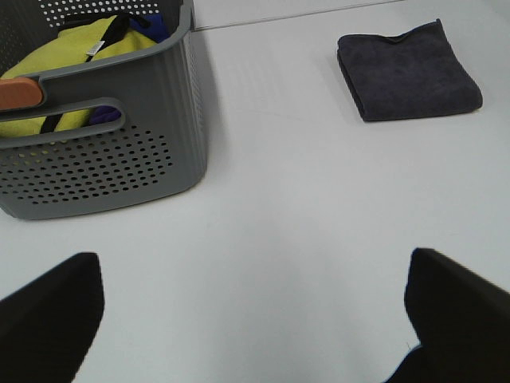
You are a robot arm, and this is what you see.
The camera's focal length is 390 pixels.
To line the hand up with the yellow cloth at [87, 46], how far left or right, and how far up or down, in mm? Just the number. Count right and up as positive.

(-190, 47)

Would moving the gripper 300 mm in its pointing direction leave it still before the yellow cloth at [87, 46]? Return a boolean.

True

